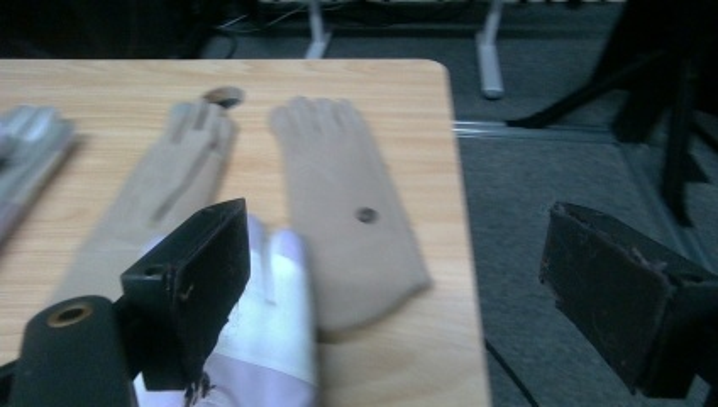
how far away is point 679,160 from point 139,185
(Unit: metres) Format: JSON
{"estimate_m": 1.305}
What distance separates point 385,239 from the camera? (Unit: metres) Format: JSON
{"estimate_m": 0.262}
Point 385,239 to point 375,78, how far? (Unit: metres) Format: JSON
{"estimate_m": 0.229}
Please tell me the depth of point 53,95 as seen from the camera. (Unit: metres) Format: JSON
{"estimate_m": 0.427}
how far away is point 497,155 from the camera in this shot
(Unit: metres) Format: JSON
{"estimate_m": 1.207}
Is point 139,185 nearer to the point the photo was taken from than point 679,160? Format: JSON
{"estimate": true}
